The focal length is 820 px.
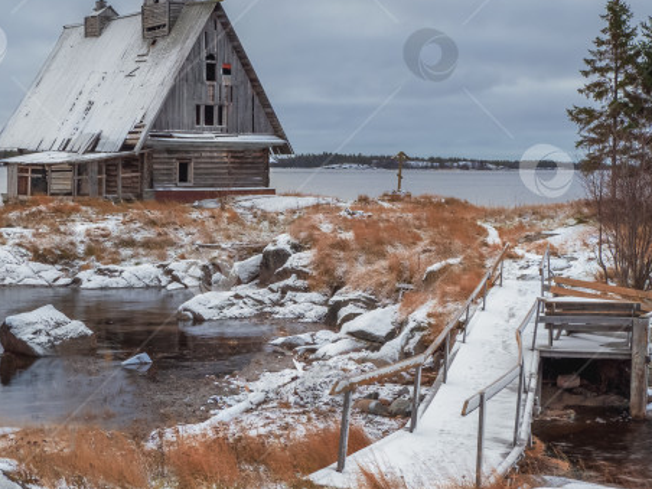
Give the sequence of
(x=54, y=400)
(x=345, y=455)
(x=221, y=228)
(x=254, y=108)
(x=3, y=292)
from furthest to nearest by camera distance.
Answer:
(x=254, y=108) → (x=221, y=228) → (x=3, y=292) → (x=54, y=400) → (x=345, y=455)

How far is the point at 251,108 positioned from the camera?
148 feet

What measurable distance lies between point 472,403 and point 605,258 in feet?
46.5

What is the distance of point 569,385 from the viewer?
1747 cm

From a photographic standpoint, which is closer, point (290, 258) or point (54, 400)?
point (54, 400)

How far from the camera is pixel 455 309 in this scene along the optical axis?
20214mm

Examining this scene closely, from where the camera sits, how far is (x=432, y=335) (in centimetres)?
1920

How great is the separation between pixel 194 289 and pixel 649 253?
16006mm

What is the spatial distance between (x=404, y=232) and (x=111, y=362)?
15.3m

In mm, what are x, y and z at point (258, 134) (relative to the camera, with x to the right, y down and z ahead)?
(-3776, -6159, 45528)

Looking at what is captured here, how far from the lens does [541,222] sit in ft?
129

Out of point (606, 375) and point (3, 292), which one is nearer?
point (606, 375)

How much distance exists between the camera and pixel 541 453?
1286 cm

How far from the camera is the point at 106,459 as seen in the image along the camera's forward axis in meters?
9.48

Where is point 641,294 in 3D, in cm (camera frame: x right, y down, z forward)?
(631, 99, 1682)

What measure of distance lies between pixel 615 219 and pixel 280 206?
2240cm

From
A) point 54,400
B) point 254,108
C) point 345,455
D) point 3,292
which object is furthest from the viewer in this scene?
point 254,108

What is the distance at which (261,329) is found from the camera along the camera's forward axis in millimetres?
23395

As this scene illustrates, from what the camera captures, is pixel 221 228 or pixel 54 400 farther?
pixel 221 228

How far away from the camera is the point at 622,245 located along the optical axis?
21.2 m

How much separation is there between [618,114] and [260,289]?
21038 millimetres

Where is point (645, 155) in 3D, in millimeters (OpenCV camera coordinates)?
(8663, -2449, 22505)

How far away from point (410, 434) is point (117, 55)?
39816 mm
